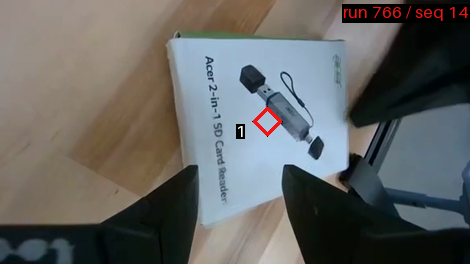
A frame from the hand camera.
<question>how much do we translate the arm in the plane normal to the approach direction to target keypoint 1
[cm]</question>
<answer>right by 1.3 cm; up by 1.5 cm</answer>
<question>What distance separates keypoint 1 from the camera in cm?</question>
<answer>13.2 cm</answer>
